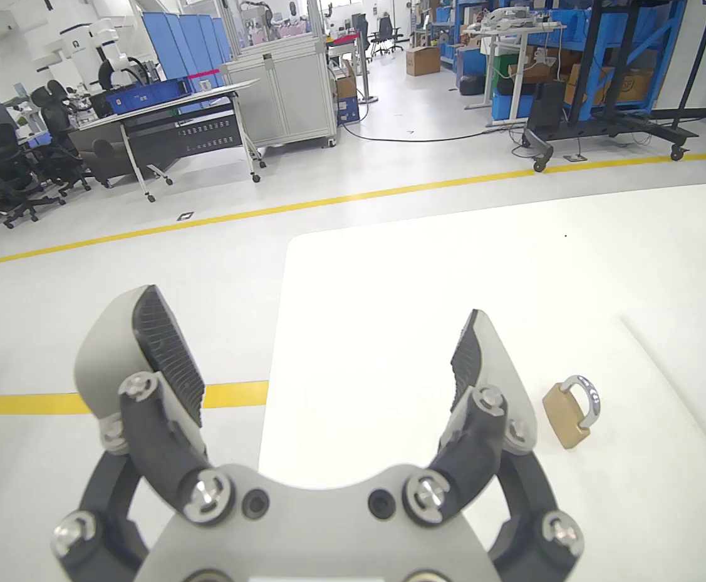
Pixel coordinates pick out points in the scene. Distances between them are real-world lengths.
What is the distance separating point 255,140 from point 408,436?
10.931ft

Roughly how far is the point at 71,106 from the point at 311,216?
10.372 feet

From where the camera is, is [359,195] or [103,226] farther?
[103,226]

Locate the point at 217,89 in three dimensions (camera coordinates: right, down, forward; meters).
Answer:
(-1.049, -1.572, 2.209)

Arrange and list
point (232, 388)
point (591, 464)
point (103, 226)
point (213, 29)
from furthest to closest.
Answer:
point (213, 29)
point (103, 226)
point (232, 388)
point (591, 464)

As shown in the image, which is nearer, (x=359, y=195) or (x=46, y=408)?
(x=46, y=408)

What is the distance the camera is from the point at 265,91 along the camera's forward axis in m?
2.70

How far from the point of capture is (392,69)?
5.57 m

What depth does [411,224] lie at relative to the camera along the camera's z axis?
1.661 feet

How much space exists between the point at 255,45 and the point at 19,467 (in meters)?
3.31

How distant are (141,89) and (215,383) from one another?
239.3 cm

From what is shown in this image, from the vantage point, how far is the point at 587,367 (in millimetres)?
303

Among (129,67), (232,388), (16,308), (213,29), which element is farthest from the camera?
(213,29)

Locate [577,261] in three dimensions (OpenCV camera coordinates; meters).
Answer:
(0.294, -0.039, 0.408)

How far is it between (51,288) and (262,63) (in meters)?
2.50

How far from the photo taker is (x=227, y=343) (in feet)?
4.37

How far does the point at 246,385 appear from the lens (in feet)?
3.82

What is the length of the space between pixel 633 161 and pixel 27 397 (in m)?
3.90

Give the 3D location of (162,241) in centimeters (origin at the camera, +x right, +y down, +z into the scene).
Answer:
(-140.4, -37.1, 207.5)

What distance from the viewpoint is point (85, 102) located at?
280.8 cm

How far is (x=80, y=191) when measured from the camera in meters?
3.24

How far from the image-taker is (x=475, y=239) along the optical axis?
46.0cm

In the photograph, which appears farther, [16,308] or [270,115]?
[270,115]
